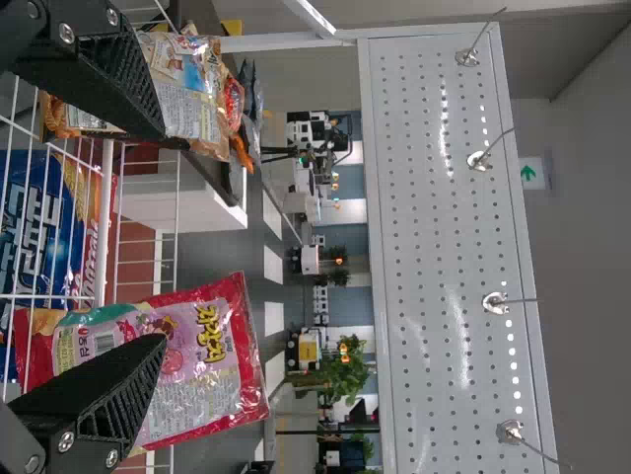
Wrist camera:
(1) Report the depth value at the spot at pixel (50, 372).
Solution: 371 mm
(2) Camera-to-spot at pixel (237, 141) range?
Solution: 1604 mm
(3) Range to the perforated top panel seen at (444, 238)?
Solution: 478 mm
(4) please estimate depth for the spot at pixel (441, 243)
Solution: 478 mm
